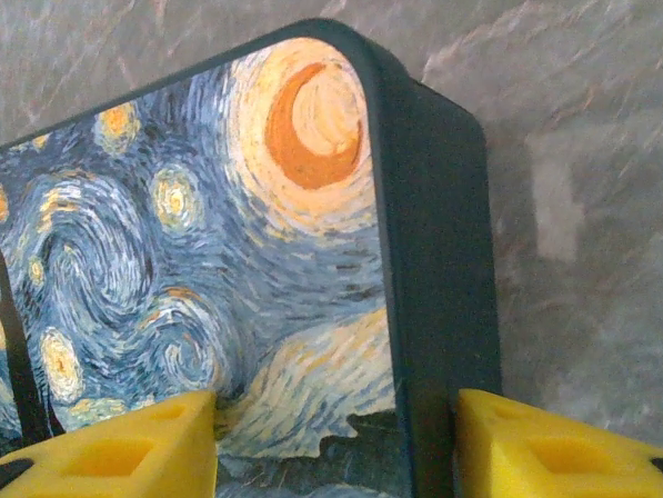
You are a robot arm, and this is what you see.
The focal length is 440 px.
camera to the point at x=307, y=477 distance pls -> 8.3 centimeters
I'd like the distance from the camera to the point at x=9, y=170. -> 13.2 centimeters
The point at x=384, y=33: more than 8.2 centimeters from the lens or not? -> yep
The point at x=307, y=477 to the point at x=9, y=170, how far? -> 12.5 centimeters
